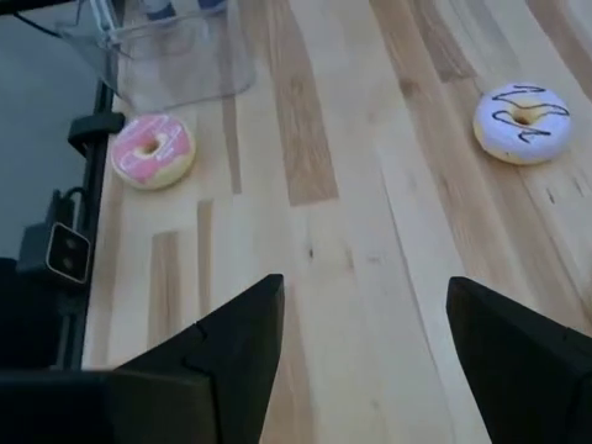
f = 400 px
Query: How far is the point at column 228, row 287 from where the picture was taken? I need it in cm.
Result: approximately 34.5 centimetres
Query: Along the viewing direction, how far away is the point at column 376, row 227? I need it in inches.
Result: approximately 13.7 inches
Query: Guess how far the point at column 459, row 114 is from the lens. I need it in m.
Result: approximately 0.390 metres
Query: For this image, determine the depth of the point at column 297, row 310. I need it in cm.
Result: approximately 32.5 centimetres
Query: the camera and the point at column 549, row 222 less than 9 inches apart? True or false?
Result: false
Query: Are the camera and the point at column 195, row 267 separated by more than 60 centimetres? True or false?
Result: false
